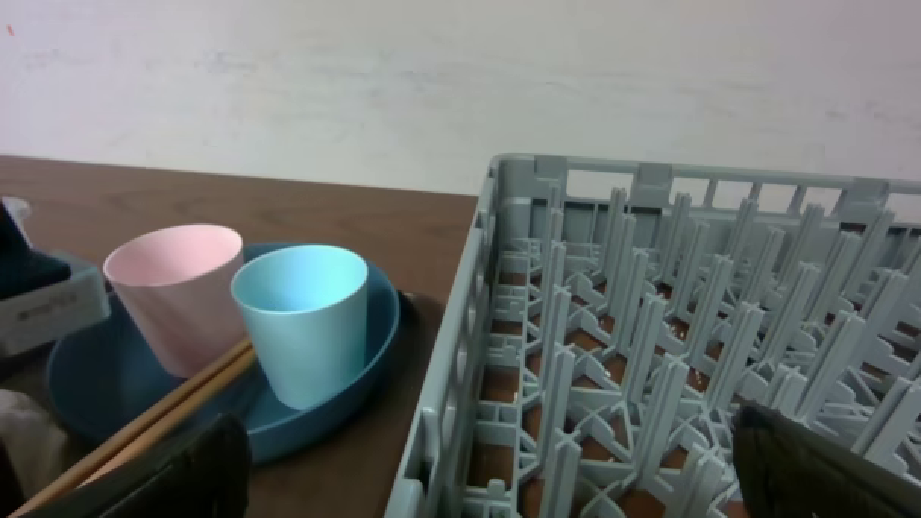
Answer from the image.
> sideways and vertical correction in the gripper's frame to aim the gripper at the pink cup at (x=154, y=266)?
21.3cm to the left, 5.7cm down.
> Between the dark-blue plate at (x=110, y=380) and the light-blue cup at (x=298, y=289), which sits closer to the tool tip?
The light-blue cup.
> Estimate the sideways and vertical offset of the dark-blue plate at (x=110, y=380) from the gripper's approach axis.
23.3cm to the left, 11.7cm down.
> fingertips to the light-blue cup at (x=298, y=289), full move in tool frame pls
11.8cm to the left, 7.0cm down, 20.8cm forward.
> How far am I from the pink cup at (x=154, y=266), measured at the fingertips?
30.8cm.
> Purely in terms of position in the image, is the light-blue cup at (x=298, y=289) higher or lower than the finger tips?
Higher.
